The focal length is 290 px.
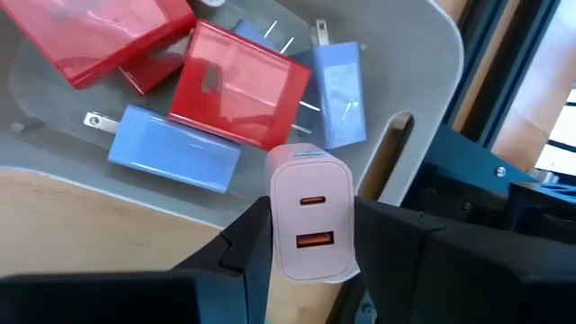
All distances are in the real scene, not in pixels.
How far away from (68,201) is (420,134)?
0.649 ft

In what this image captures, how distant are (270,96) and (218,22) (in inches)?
2.78

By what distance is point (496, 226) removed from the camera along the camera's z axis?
0.167m

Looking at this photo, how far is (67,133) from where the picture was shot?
6.26 inches

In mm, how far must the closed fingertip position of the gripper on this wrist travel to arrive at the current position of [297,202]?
15

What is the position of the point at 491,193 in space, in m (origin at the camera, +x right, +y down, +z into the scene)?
(0.124, 0.020, 0.174)

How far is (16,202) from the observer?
158 mm

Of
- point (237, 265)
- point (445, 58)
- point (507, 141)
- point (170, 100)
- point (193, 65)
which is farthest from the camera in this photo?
point (507, 141)

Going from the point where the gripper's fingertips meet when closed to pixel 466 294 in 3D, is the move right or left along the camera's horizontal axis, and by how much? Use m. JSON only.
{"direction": "right", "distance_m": 0.020}

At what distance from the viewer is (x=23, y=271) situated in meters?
0.166

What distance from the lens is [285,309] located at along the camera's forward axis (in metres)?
0.237

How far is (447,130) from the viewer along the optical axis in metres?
0.222

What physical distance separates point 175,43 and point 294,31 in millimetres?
81

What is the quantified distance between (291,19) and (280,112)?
0.258 feet

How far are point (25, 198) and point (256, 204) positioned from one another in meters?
0.148

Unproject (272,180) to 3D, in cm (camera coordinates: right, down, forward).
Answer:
(-0.5, 0.6, 9.6)

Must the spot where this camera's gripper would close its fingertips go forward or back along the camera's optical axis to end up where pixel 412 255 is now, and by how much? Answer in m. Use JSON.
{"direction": "back", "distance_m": 0.045}

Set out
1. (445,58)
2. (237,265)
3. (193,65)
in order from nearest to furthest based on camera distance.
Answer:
1. (237,265)
2. (193,65)
3. (445,58)

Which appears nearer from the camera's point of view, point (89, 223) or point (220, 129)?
point (220, 129)

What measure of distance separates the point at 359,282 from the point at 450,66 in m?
0.178

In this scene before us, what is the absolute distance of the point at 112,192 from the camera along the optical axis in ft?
0.415

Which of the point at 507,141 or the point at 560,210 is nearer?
the point at 560,210

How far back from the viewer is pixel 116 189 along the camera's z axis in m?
0.131

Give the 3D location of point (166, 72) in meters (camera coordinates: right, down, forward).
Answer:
(-0.059, -0.043, 0.142)

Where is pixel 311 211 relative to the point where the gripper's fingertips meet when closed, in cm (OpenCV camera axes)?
(-0.2, -0.2, -1.2)

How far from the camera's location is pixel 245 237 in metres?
0.072

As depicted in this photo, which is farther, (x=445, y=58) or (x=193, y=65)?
(x=445, y=58)
